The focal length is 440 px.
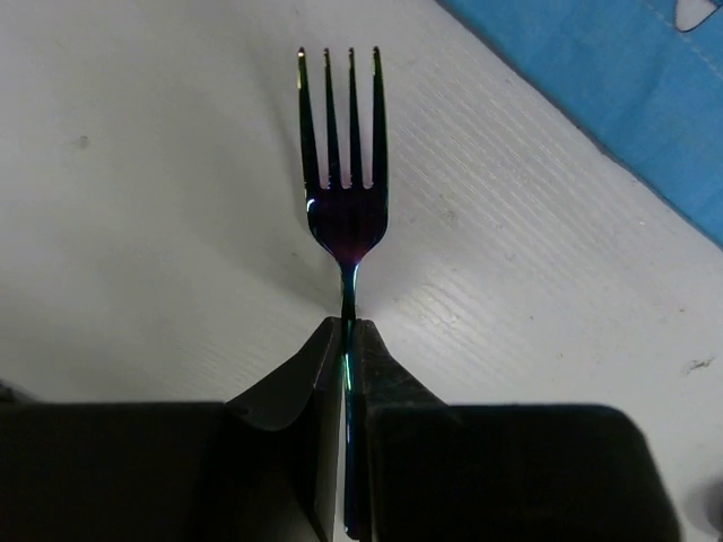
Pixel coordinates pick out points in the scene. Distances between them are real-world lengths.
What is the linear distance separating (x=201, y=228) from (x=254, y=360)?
0.183 feet

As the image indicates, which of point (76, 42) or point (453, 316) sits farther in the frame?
point (453, 316)

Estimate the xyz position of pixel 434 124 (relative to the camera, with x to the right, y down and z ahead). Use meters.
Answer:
(0.020, -0.043, 0.125)

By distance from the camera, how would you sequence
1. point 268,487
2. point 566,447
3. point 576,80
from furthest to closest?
point 576,80 > point 268,487 > point 566,447

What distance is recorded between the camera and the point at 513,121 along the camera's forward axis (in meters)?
0.123

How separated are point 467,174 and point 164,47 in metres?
0.091

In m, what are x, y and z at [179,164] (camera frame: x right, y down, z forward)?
(-0.056, -0.034, 0.134)

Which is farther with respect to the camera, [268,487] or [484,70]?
[484,70]

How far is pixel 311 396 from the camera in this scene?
8.1 cm

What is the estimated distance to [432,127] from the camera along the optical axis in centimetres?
12.5

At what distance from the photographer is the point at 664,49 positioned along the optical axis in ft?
0.368

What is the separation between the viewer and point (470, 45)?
114 millimetres

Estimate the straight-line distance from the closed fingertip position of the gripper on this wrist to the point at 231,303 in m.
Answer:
0.043

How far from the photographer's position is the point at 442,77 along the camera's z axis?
0.119 m

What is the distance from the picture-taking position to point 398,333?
0.161 metres

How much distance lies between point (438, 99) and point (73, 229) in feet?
0.409

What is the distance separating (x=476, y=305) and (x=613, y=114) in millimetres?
70

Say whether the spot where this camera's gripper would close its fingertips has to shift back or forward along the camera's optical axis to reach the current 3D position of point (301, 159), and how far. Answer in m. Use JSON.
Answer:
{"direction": "back", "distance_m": 0.018}

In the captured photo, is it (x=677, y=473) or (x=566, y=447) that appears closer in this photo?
(x=566, y=447)

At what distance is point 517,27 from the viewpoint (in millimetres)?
112

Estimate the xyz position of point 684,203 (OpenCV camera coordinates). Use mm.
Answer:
(96, -22, 132)

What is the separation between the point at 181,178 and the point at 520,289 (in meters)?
0.116

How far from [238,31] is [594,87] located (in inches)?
3.78

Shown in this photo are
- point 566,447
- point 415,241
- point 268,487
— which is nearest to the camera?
point 566,447

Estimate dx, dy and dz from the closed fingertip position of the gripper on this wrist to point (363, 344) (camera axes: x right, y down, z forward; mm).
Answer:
(5, 1, -36)

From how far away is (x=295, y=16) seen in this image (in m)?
0.113

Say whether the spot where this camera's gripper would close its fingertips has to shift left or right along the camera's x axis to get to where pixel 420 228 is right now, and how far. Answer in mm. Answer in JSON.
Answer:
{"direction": "right", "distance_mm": 24}
